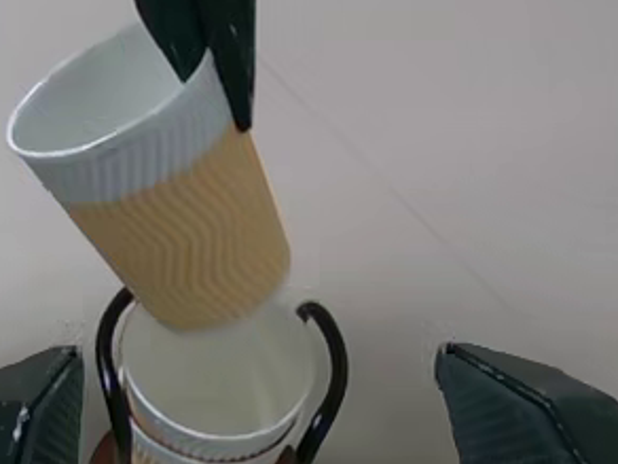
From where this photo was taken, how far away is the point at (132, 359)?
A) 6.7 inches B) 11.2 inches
B
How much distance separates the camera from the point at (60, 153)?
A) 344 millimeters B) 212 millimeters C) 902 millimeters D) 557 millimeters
B
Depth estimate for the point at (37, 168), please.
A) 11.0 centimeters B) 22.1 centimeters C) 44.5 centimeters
B
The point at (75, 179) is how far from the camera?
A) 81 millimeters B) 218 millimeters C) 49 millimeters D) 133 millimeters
B
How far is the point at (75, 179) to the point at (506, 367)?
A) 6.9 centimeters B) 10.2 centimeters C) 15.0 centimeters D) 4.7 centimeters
C
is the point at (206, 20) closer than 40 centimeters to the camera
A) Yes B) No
A
